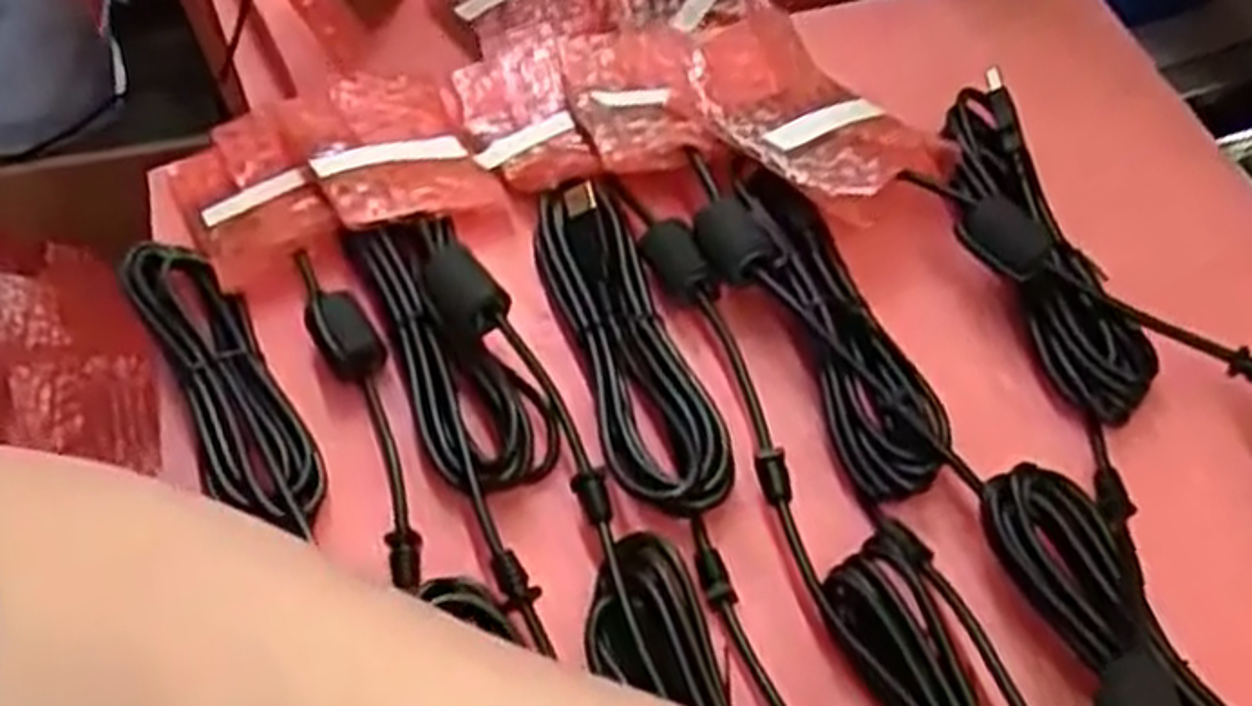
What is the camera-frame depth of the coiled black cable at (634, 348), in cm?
45.9
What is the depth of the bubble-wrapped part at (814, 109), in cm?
49.4
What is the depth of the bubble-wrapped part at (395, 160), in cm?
51.8
